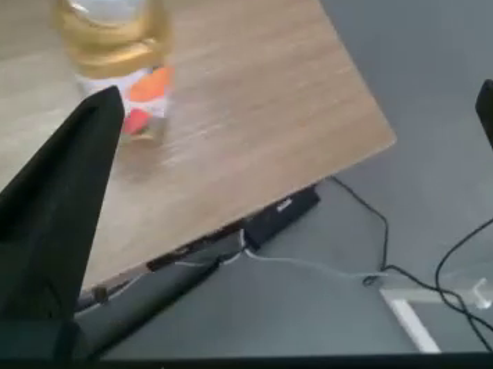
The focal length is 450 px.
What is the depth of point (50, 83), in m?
0.342
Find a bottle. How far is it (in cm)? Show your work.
Position in the image: (120, 63)
Edge pixels: (70, 57), (167, 17)
Apparent size = √((167 - 70)² + (57 - 17)²) = 105 px
Physical size ≈ 5.7 cm
Depth = focal length · physical size / apparent size = 450 · 5.7 / 105 = 24.4 cm
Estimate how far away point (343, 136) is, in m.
0.407
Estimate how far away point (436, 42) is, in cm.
132.8
